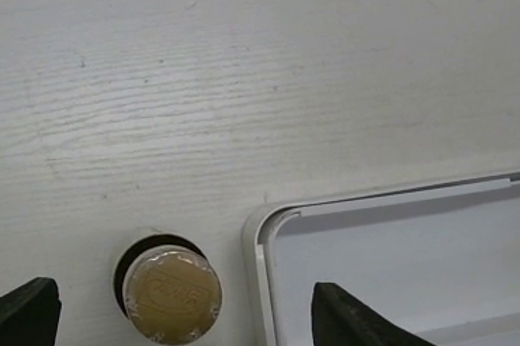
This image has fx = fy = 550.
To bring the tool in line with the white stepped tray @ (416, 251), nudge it right.
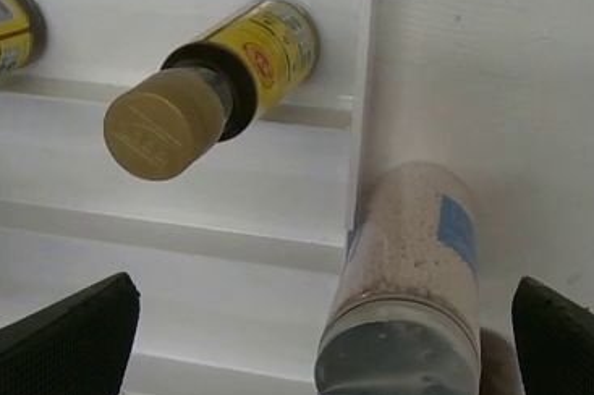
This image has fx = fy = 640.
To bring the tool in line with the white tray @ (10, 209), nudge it left.
